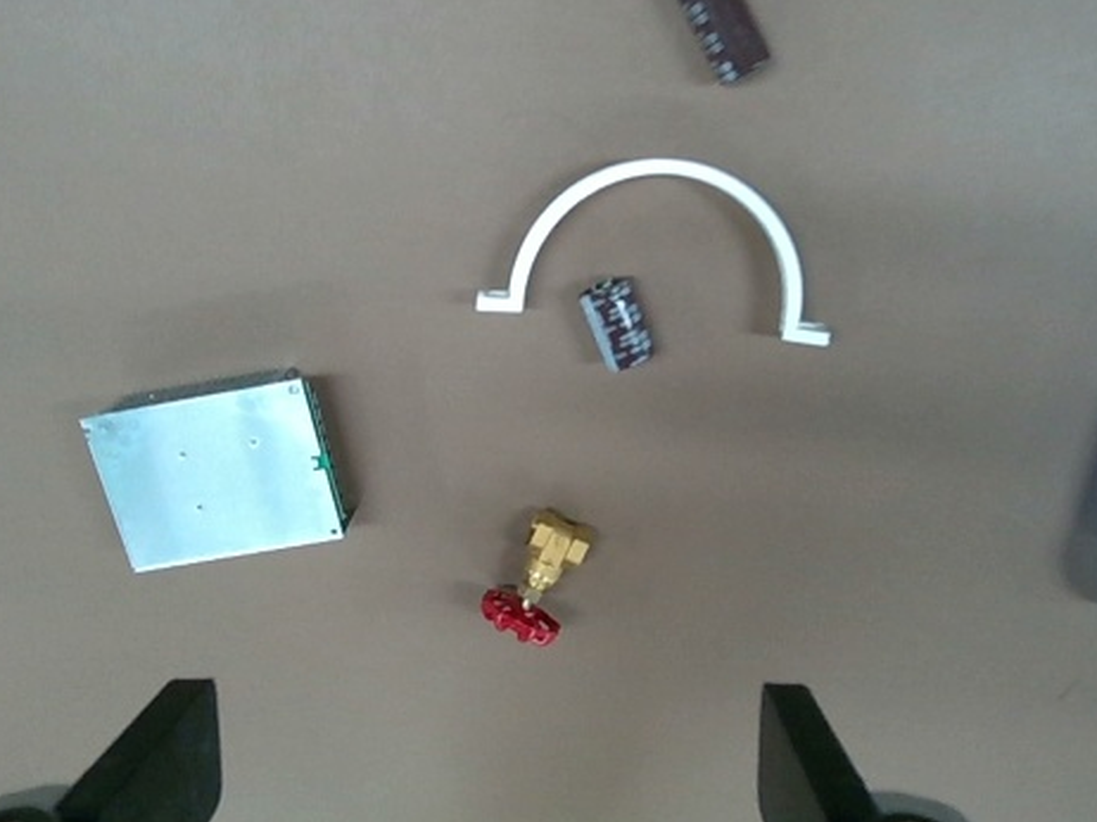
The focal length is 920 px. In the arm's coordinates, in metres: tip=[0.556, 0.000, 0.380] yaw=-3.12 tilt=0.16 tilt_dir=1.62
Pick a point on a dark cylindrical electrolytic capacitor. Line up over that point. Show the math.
Dark cylindrical electrolytic capacitor: at (720, 17)
Spot straight below the gripper: (525, 327)
Error right in the picture ≈ 0.103 m
Error up in the picture ≈ 0.165 m
Picture right, in the arm's axes = (cos(yaw), sin(yaw)) = (cos(-3.12), sin(-3.12)) = (-1.000, -0.022)
Picture up, in the arm's axes = (-sin(yaw), cos(yaw)) = (0.022, -1.000)
Move = error right × picture right + error up × picture up = 0.103 × (-1.000, -0.022) + 0.165 × (0.022, -1.000) = (-0.099, -0.167) m
New position = tip + move = (0.556, 0.000) + (-0.099, -0.167) = (0.457, -0.167) m
Distance to move = √((-0.099)² + (-0.167)²) = 0.194 m
Lined up before the move (within 0.02 m)? 0.194 ≥ 0.02, so no
